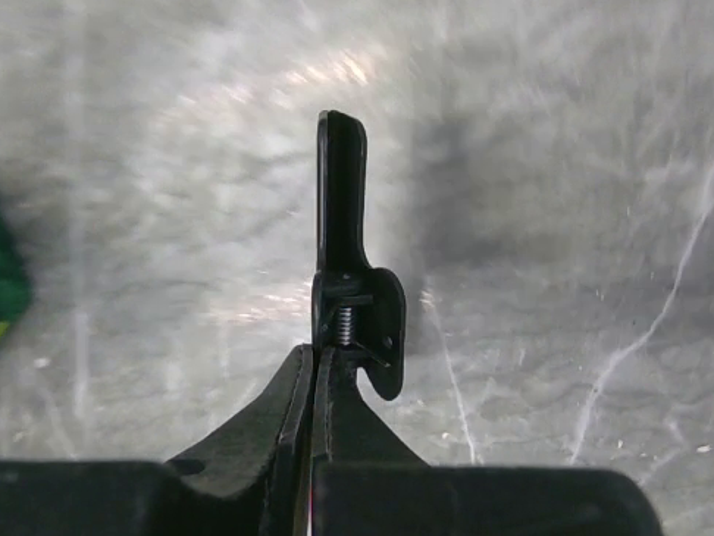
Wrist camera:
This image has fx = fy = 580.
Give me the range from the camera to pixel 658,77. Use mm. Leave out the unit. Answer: 166
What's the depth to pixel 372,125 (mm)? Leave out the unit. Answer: 195
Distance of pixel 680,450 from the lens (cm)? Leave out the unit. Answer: 19.1
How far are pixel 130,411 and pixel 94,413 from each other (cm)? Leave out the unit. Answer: 2.3
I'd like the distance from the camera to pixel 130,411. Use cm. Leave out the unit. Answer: 26.7
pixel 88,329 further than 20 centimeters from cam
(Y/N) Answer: Y
